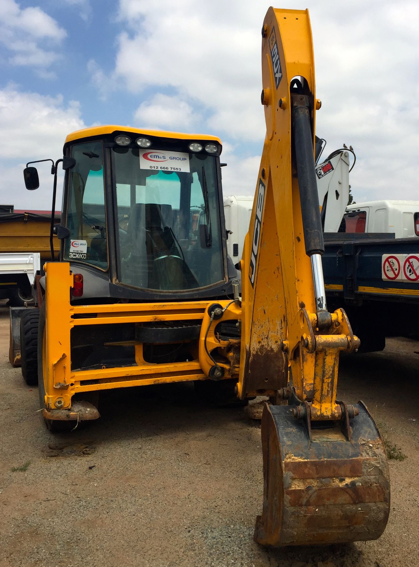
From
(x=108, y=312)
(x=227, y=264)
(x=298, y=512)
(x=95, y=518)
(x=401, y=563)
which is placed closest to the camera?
(x=298, y=512)

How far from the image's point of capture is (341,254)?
17.2ft

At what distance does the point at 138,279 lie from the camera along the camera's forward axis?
4141 millimetres

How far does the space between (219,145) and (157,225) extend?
98cm

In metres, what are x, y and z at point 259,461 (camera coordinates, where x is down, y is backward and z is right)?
(1.25, -3.50, 0.36)

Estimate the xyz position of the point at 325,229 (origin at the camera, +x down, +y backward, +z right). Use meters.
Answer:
(-0.88, -8.18, 1.92)

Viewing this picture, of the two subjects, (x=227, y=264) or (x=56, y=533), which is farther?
(x=227, y=264)

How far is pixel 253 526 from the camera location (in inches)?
104

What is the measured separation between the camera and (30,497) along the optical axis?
10.0 ft

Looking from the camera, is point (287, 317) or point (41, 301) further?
point (41, 301)

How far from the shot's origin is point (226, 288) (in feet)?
14.4

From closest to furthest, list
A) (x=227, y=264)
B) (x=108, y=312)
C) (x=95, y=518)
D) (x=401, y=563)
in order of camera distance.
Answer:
(x=401, y=563)
(x=95, y=518)
(x=108, y=312)
(x=227, y=264)

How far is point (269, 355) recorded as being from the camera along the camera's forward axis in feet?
11.8

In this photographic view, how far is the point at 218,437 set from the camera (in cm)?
399

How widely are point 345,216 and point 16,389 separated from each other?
700 centimetres

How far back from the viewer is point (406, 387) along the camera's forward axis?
5.56m

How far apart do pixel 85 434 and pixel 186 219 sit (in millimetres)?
2004

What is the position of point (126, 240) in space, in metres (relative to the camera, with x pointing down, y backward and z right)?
(-0.36, -4.15, -0.70)

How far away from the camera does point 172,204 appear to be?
14.1ft

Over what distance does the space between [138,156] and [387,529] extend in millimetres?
3270

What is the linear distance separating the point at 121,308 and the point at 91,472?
120 centimetres

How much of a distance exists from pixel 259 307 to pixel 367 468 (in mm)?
1419

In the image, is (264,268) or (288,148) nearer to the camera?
(288,148)
